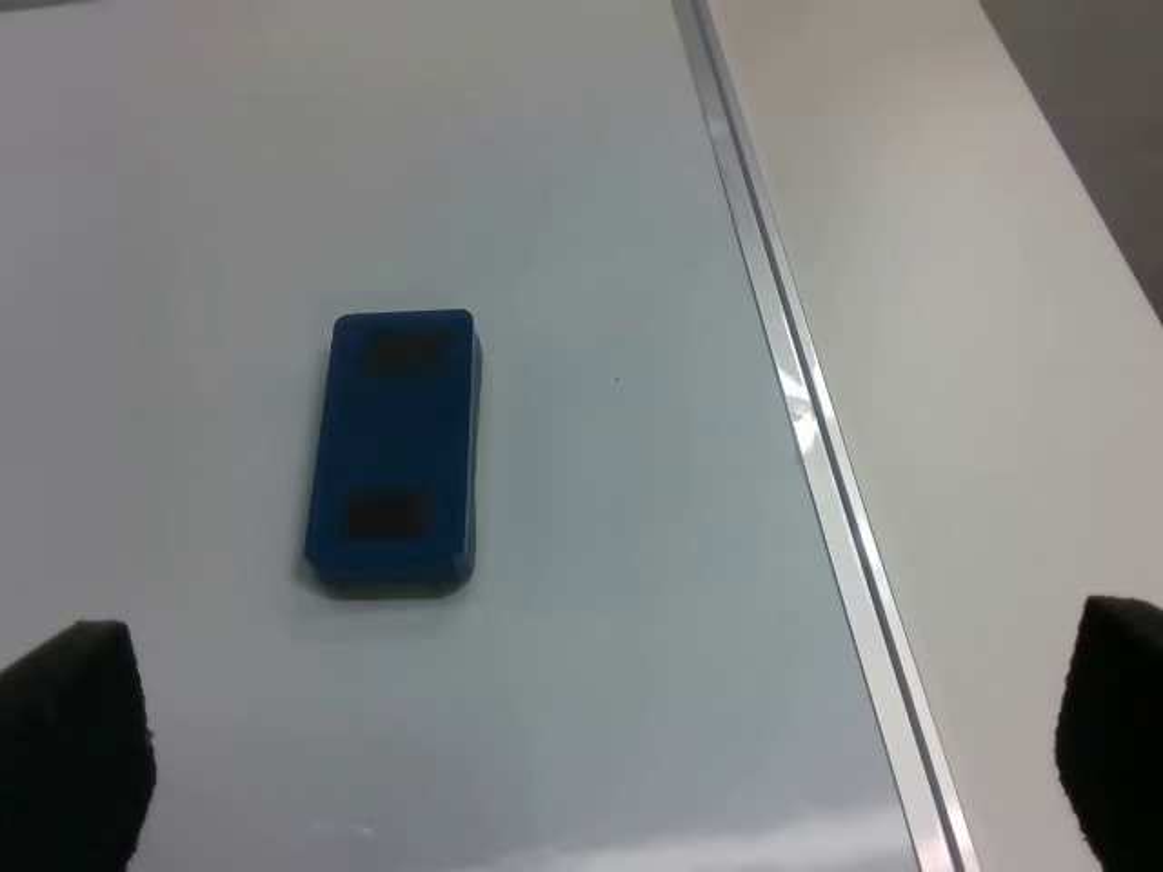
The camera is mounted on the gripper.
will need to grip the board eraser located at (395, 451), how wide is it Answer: Maybe 5.7 cm.
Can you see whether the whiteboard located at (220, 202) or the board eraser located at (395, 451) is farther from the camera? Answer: The whiteboard is more distant.
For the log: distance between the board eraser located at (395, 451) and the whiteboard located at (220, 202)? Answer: That's roughly 18.6 cm.
